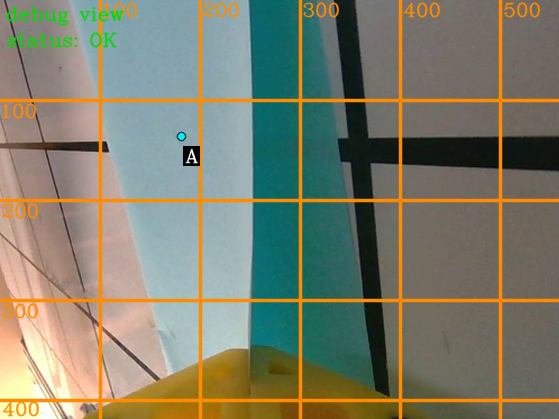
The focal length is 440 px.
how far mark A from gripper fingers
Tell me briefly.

Straight-line range from the fingertips to mark A: 59 millimetres.

